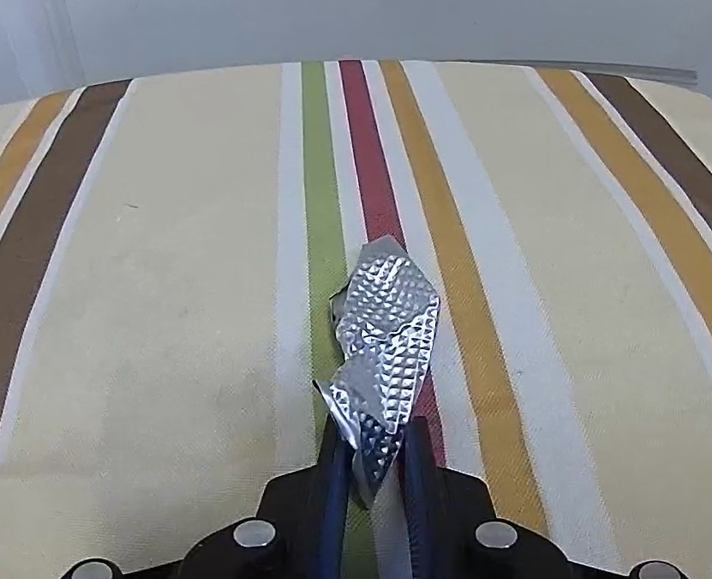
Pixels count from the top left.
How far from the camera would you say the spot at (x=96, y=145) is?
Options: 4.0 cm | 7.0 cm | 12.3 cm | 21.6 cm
21.6 cm
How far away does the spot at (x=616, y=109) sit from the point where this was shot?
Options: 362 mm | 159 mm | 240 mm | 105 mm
240 mm
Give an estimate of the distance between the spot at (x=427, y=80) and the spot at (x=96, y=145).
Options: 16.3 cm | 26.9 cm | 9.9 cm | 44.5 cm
16.3 cm
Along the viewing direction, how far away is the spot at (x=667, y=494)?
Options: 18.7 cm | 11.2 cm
11.2 cm
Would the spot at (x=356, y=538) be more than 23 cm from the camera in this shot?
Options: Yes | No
No
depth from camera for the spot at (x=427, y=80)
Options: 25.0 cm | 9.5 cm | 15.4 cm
25.0 cm
